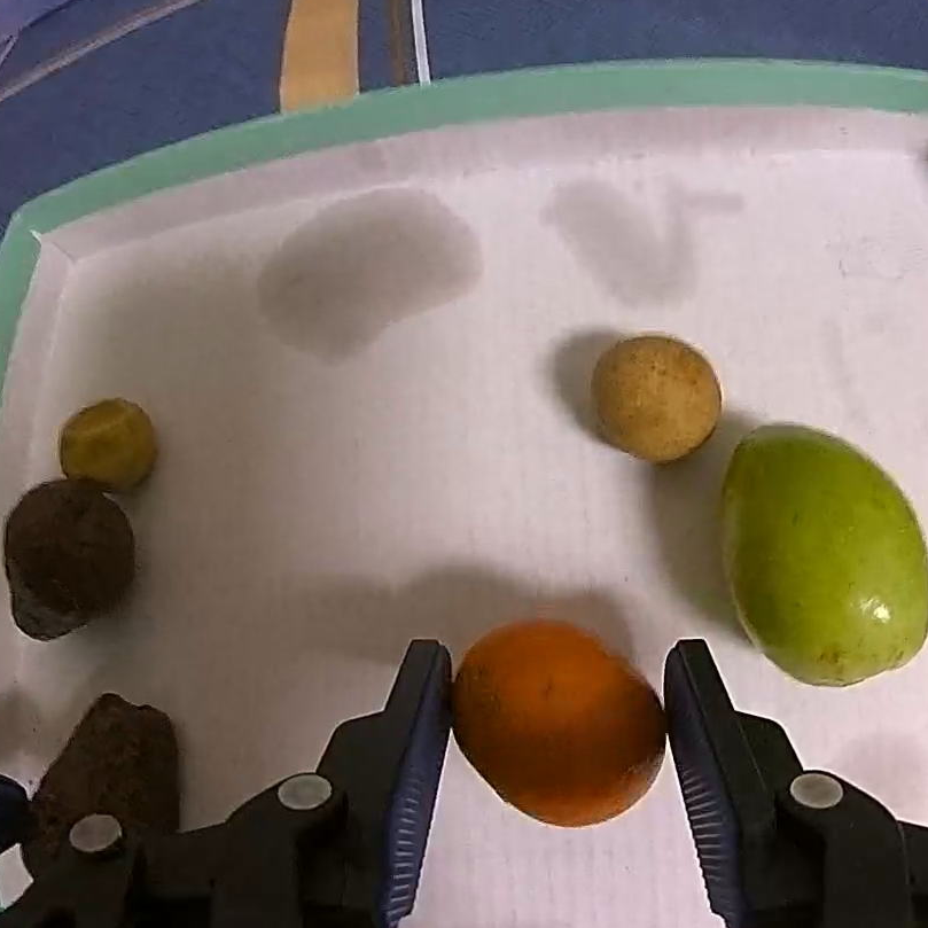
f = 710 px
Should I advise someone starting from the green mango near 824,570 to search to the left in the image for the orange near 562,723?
Yes
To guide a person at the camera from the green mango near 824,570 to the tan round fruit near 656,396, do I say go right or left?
Left
